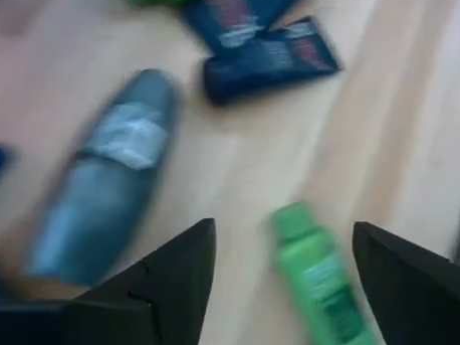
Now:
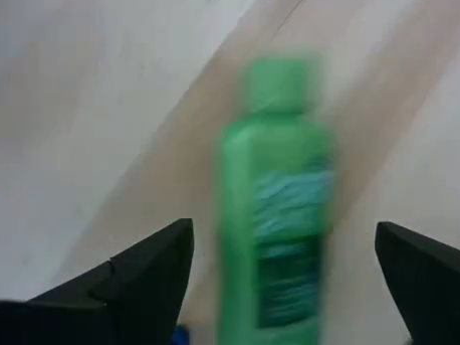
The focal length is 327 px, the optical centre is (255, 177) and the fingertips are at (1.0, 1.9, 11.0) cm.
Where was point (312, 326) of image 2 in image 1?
[366, 337]
